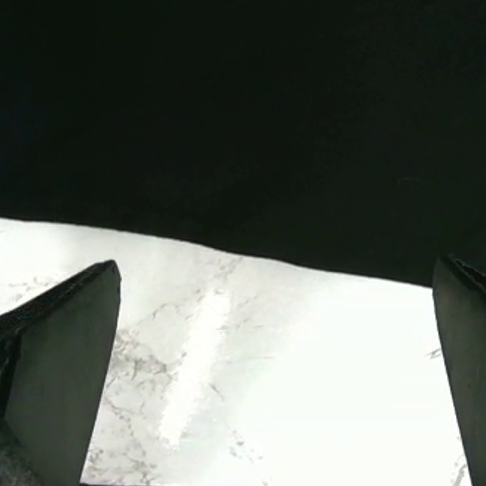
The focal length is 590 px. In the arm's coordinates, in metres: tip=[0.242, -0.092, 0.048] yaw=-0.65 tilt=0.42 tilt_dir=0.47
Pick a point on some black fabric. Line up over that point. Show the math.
Black fabric: pixel (376, 60)
Going straight down, the gripper lands at: (251, 204)
Offset right in the picture ≈ 0.037 m
Offset up in the picture ≈ 0.044 m
Picture right, in the arm's axes = (cos(yaw), sin(yaw)) = (cos(-0.65), sin(-0.65)) = (0.796, -0.605)
Picture up, in the arm's axes = (-sin(yaw), cos(yaw)) = (0.605, 0.796)
Move = offset right * picture right + offset up * picture up = 0.037 * (0.796, -0.605) + 0.044 * (0.605, 0.796) = (0.056, 0.013) m
Goal = tip + move = (0.242, -0.092) + (0.056, 0.013) = (0.298, -0.079) m
Length of the move = sqrt(0.056^2 + 0.013^2) = 0.057 m
Lined up already (within 0.02 m)? 0.057 >= 0.02, so no
